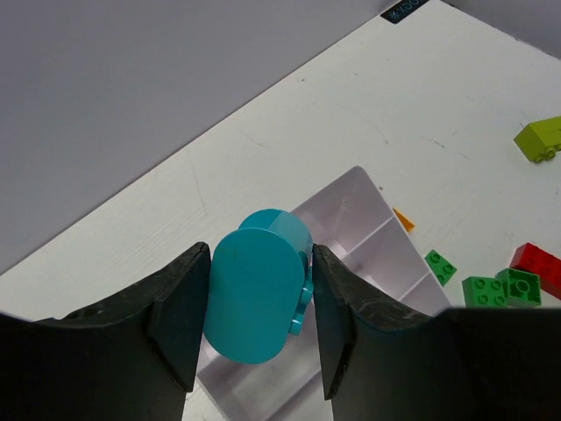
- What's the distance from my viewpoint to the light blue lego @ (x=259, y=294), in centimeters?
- About 14.3 cm.
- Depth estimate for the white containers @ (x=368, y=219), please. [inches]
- About 12.1 in.
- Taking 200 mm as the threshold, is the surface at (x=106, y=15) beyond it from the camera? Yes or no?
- Yes.
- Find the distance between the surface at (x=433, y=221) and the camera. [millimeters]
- About 401 mm.
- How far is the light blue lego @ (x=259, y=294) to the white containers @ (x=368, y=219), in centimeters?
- About 19.0 cm.
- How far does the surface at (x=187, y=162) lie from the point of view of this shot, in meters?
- About 0.438 m.
